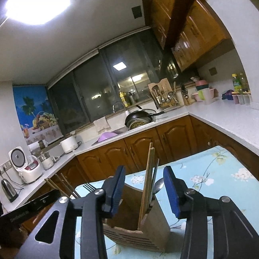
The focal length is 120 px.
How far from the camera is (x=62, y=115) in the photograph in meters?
2.178

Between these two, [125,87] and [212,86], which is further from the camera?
[125,87]

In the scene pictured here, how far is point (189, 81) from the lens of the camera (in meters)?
1.596

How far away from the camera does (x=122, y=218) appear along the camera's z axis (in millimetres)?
188

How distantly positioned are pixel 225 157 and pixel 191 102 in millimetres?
1258

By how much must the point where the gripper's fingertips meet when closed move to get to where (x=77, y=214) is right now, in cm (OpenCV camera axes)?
(-5.2, 1.2, -6.4)

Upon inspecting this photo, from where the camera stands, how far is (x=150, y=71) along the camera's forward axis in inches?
67.65

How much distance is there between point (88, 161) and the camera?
1.441 m

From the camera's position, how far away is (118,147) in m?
1.310

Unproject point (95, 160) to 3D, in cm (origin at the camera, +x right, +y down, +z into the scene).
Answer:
(-41.3, 36.6, 141.3)

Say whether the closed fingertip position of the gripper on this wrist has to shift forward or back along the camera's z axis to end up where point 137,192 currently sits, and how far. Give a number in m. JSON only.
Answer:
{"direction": "forward", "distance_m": 0.068}

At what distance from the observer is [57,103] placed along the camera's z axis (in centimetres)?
214.9

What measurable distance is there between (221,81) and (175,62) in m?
0.831

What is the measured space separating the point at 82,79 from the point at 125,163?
1.617 metres

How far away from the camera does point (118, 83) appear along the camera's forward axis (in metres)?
1.861

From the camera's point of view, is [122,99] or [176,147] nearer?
[176,147]

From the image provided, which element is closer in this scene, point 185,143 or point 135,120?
point 185,143

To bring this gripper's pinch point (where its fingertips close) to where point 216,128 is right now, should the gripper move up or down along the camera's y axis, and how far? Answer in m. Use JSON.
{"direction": "up", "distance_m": 0.057}

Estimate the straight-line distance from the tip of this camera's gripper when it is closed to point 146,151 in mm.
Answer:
1164

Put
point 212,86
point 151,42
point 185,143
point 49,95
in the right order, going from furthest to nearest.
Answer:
point 49,95 → point 151,42 → point 212,86 → point 185,143

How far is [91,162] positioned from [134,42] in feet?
6.260

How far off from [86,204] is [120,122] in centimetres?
175.5

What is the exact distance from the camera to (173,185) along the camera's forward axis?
3.06 inches

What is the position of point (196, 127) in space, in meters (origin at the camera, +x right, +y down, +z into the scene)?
(0.596, -0.020, 0.991)

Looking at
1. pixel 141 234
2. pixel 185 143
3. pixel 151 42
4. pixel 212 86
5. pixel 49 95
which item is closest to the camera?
pixel 141 234

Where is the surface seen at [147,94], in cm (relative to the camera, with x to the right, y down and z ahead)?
(26.4, -52.2, 175.4)

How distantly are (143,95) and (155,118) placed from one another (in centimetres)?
58.0
